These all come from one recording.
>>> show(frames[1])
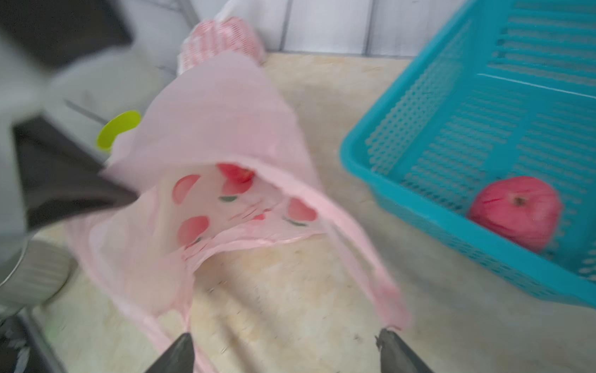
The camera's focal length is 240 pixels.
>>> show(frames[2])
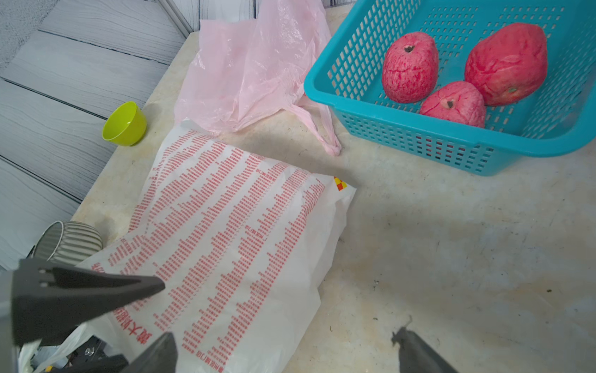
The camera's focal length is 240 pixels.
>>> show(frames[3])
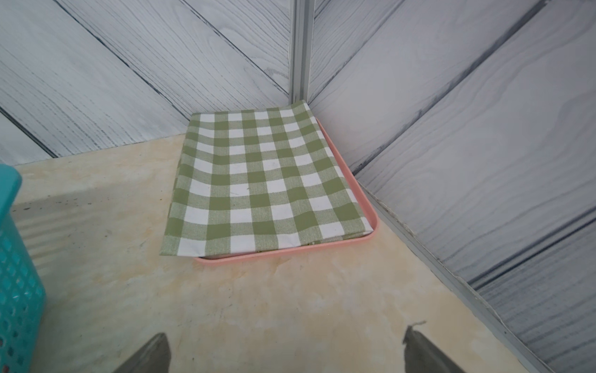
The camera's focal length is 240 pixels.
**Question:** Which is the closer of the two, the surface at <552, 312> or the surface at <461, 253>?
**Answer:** the surface at <552, 312>

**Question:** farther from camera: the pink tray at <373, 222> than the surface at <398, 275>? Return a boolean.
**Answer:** true

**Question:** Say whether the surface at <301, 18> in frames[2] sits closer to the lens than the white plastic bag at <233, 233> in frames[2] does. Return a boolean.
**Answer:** false

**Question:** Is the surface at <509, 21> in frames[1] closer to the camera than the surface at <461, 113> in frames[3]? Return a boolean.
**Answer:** false

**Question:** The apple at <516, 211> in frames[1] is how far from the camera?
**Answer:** about 21.4cm

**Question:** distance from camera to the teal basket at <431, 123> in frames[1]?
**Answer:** about 35.7cm

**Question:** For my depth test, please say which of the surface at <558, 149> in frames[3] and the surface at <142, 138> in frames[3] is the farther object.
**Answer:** the surface at <142, 138> in frames[3]

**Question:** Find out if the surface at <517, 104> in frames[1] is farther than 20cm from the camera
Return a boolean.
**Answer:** true

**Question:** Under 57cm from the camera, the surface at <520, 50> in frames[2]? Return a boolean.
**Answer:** true

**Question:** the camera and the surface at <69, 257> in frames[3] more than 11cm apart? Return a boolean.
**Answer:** true

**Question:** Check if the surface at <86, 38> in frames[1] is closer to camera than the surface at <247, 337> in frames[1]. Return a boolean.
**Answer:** true

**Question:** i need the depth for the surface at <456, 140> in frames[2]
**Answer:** about 20.8cm

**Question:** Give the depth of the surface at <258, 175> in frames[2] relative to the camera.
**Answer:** about 25.4cm

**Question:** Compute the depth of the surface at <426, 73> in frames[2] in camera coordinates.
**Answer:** about 29.3cm

